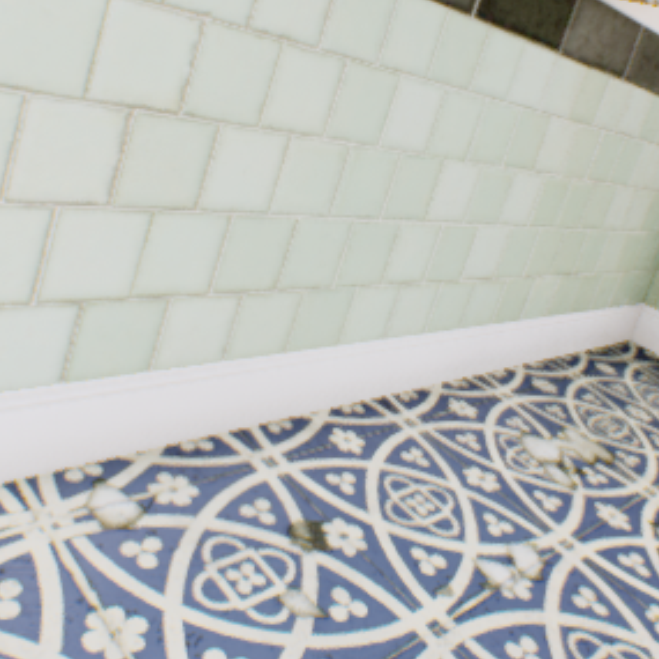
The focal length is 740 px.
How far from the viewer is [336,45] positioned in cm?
128

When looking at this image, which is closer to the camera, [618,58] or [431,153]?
[431,153]

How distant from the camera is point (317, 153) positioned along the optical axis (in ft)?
4.56

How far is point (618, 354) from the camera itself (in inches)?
111

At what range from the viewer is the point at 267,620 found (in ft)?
3.95

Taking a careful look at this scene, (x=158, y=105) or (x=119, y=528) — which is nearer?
(x=158, y=105)

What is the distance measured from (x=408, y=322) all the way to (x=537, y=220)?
1.77ft

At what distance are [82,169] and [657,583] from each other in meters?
1.35

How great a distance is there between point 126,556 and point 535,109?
135cm

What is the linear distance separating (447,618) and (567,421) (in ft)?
3.19

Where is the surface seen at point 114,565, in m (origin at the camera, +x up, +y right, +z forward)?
(-0.33, -0.31, 1.21)

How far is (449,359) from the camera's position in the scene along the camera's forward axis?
210cm

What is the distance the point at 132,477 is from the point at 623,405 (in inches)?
63.0

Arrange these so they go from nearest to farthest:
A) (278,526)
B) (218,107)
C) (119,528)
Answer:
(218,107), (119,528), (278,526)

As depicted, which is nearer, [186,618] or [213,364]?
[186,618]

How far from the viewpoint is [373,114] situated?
1.44m

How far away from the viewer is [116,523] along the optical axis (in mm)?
1288

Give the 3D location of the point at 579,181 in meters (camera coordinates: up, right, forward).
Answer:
(0.45, 0.76, 2.16)

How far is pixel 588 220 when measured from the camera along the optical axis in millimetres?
2318

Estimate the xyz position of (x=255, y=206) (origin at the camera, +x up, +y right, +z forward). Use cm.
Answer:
(23, -13, 136)

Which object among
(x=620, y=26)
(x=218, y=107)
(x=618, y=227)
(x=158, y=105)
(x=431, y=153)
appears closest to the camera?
(x=158, y=105)

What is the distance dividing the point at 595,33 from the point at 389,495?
4.21 ft

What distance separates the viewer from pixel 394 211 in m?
1.63
